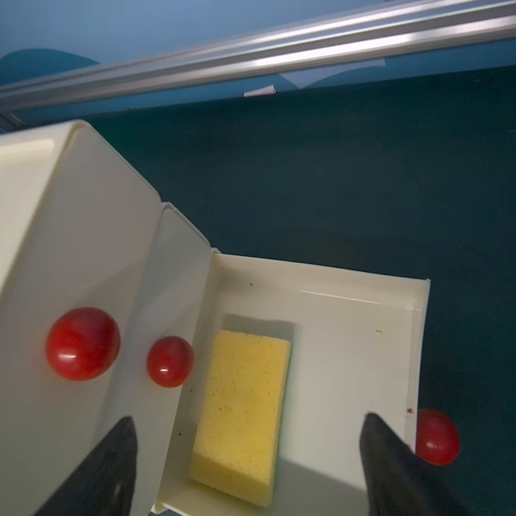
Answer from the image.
required vertical TCP shift to the yellow sponge, wrist frame (meters): down: 0.149
remaining TCP advance to the yellow sponge (meters): 0.105
left/right shift for the yellow sponge (meters): left: 0.005
